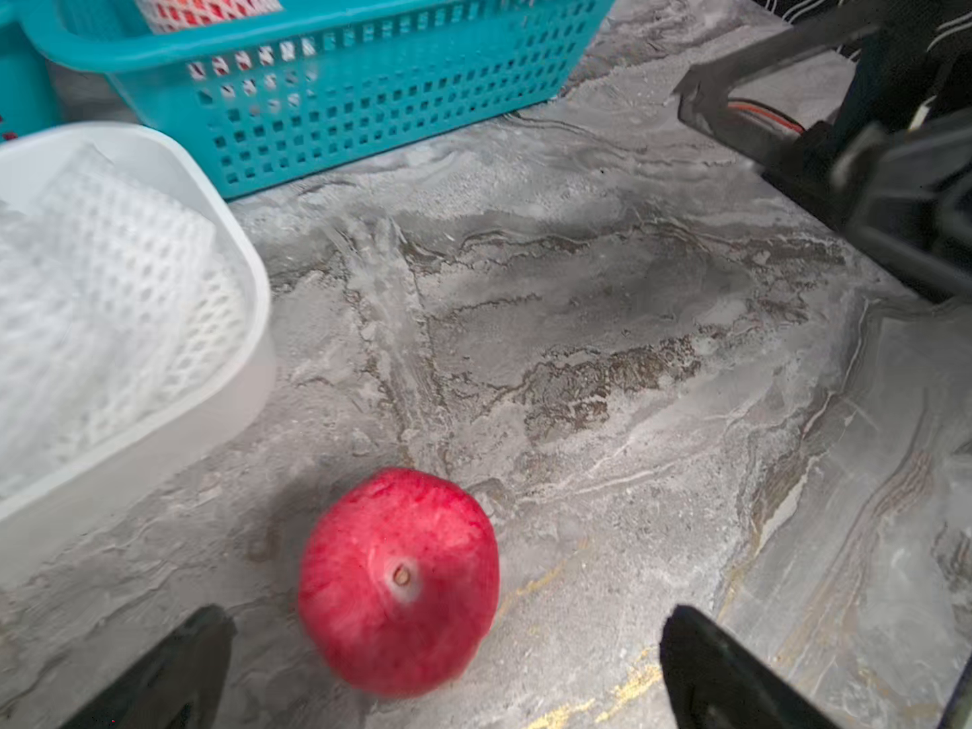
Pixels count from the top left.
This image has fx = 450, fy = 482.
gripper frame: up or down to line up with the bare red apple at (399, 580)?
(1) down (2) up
(1)
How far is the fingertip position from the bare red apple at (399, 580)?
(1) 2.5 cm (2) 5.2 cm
(2)
